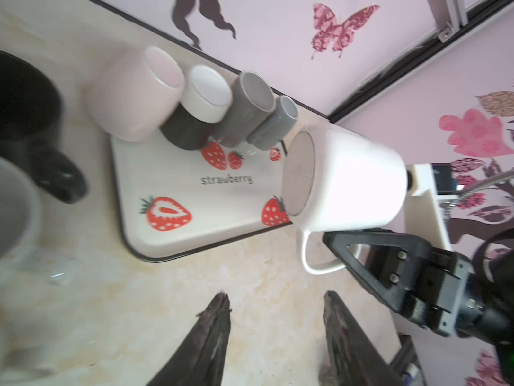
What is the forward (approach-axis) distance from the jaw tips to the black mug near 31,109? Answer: Looks like 6.2 in.
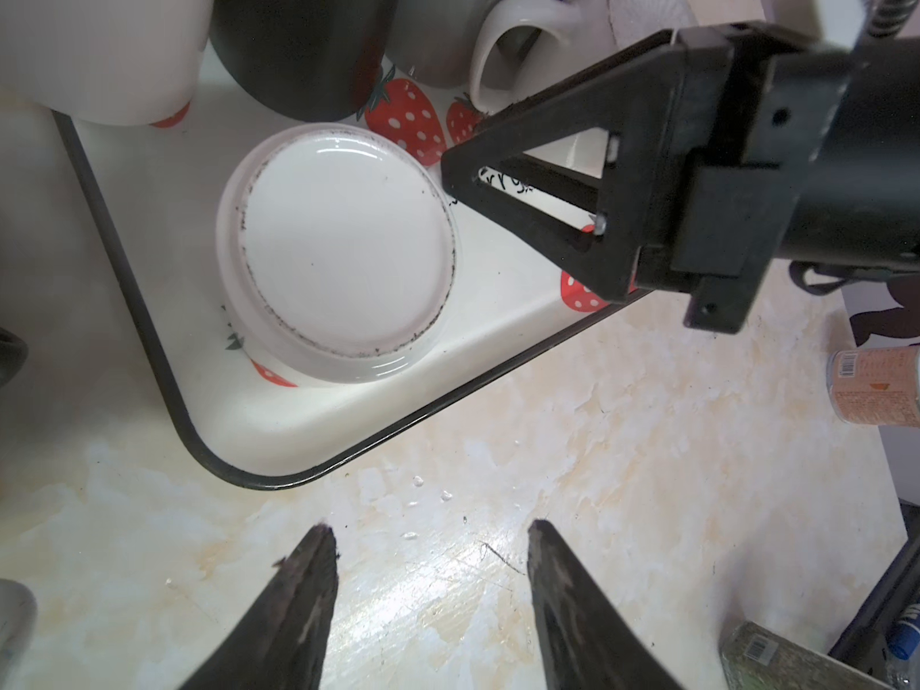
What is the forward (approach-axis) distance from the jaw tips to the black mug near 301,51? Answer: Looks like 5.5 in.
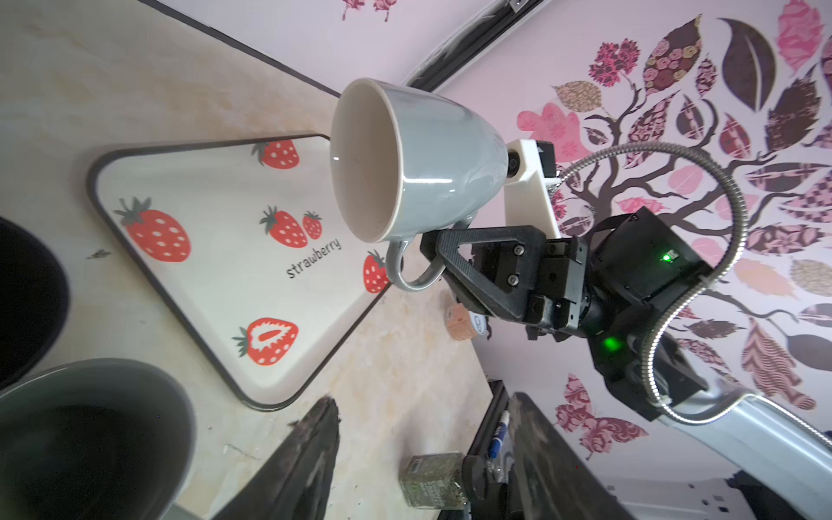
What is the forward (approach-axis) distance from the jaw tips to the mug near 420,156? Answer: Looks like 3.3 in.
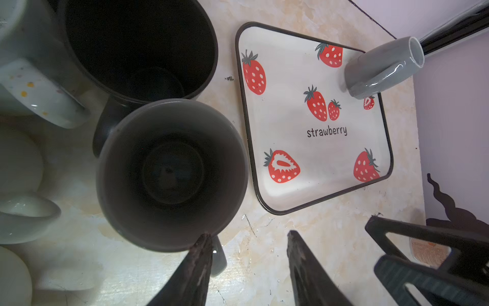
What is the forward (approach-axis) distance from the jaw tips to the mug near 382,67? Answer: Looks like 10.4 in.
